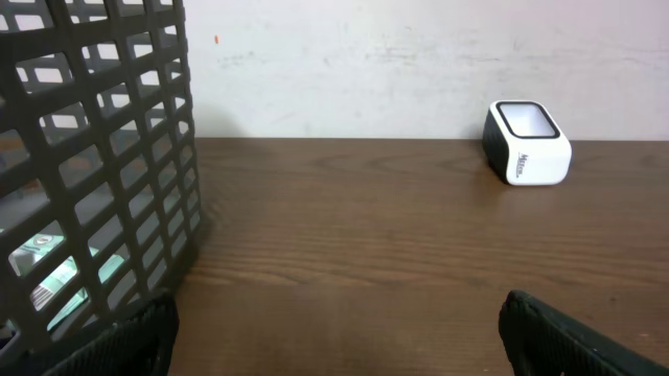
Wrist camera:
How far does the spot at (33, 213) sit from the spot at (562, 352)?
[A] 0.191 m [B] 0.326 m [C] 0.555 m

A

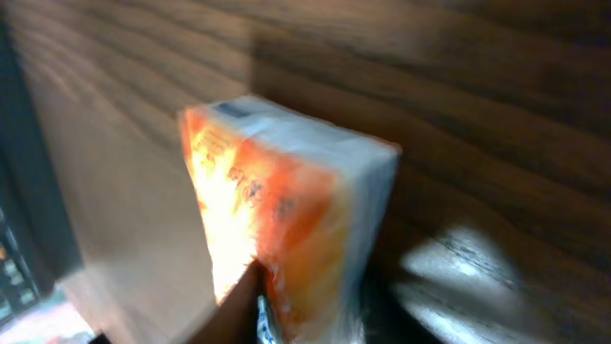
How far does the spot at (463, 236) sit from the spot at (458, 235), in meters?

0.001 m

